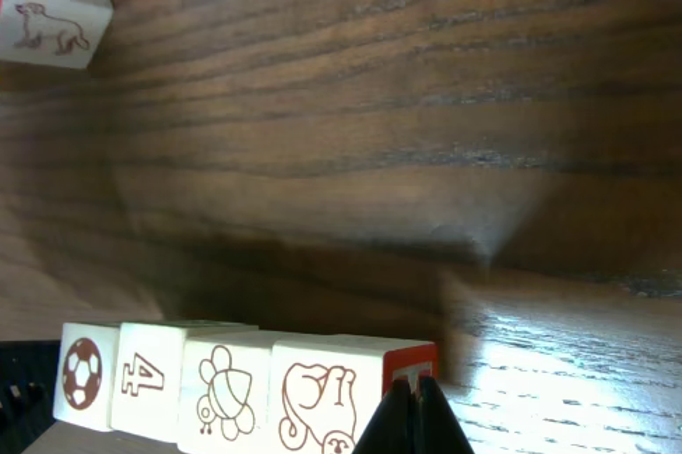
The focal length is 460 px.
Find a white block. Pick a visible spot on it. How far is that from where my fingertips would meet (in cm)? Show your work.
Where the fingertips would meet: at (399, 416), depth ≈ 9.5 cm
White block: at (90, 341), depth ≈ 13.8 cm
Ahead = object depth - fingertip depth = 13.8 - 9.5 = 4.3 cm
Right of the fingertips ≈ -9.5 cm
Down from the fingertips ≈ -0.7 cm
Straight-line distance = √(ahead² + right² + down²) = √(4.3² + (-9.5)² + (-0.7)²) = 10.5 cm
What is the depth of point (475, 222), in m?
0.113
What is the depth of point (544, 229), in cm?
10.6
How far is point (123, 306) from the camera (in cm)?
18.7
